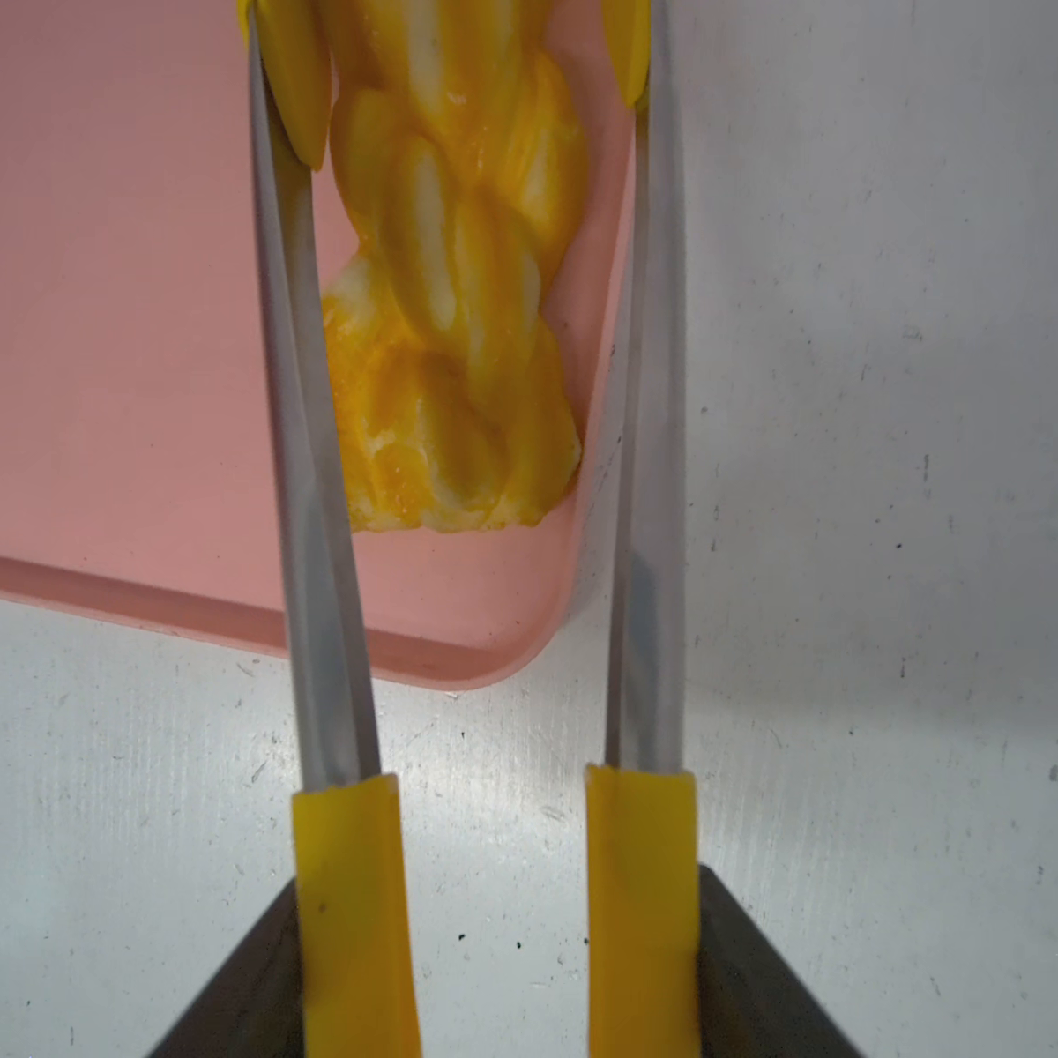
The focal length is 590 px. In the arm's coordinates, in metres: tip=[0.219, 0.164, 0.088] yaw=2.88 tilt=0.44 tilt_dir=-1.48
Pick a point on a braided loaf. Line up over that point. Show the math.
Braided loaf: at (459, 303)
Where the gripper would land: (511, 724)
Offset right in the image ≈ -0.010 m
Offset up in the image ≈ 0.100 m
Image right, in the arm's axes = (cos(yaw), sin(yaw)) = (cos(2.88), sin(2.88)) = (-0.966, 0.259)
Image up, in the arm's axes = (-sin(yaw), cos(yaw)) = (-0.259, -0.966)
Move = offset right × image right + offset up × image up = -0.010 × (-0.966, 0.259) + 0.100 × (-0.259, -0.966) = (-0.016, -0.099) m
Target = tip + move = (0.219, 0.164) + (-0.016, -0.099) = (0.203, 0.065) m
Length of the move = √((-0.016)² + (-0.099)²) = 0.100 m
Lined up before the move (within 0.02 m)? 0.100 ≥ 0.02, so no
